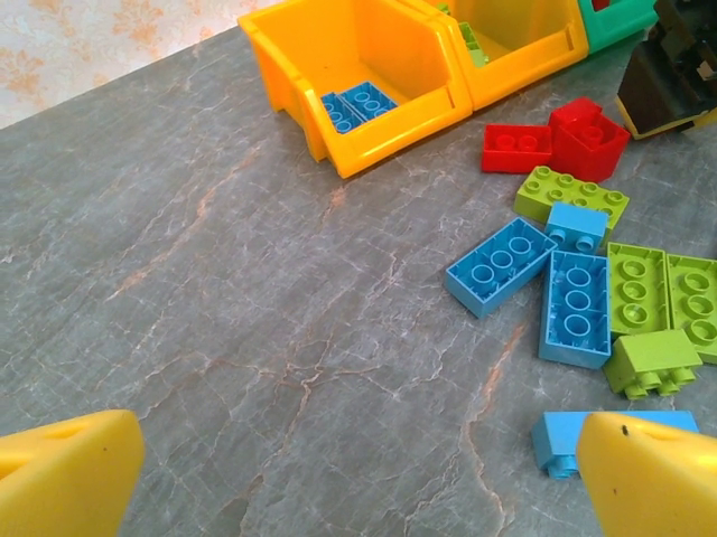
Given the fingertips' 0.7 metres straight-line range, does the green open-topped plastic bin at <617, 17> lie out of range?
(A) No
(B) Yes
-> (A) No
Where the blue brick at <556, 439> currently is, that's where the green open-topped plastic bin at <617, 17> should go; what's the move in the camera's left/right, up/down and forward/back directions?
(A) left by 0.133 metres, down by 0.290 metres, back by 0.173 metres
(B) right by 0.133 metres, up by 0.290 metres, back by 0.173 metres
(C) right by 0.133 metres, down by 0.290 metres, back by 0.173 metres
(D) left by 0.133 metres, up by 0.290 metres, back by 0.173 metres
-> (A) left by 0.133 metres, down by 0.290 metres, back by 0.173 metres
